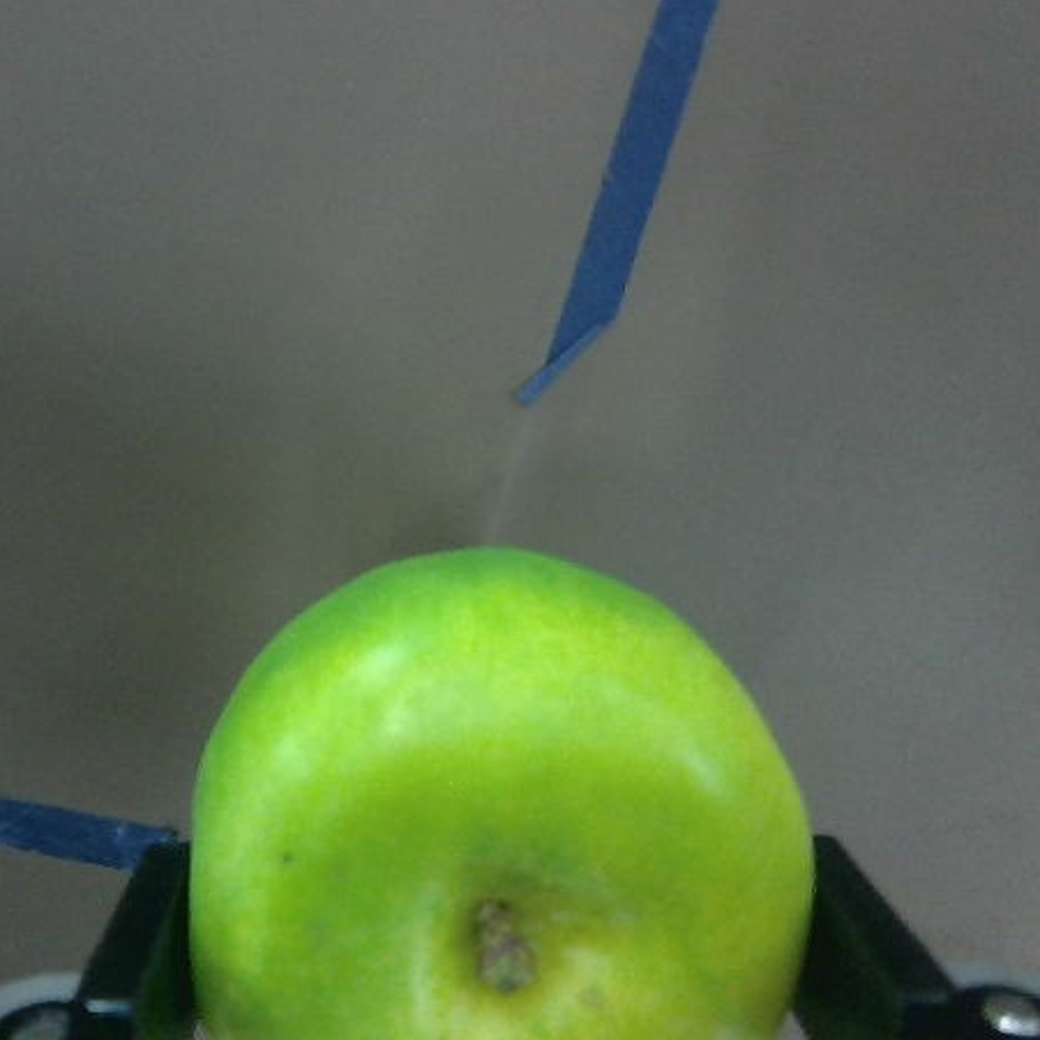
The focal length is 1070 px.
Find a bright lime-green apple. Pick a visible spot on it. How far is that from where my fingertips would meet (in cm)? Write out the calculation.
Where the fingertips would meet: at (483, 873), depth ≈ 16.0 cm
Bright lime-green apple: at (499, 810), depth ≈ 13.2 cm
Forward = object depth − fingertip depth = 13.2 − 16.0 = -2.8 cm
Right of the fingertips ≈ 0.0 cm
Down from the fingertips ≈ -1.8 cm
Distance = √(forward² + right² + down²) = √((-2.8)² + 0.0² + (-1.8)²) = 3.3 cm
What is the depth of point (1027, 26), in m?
0.182
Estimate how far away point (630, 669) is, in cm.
13.9
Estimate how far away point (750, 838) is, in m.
0.133
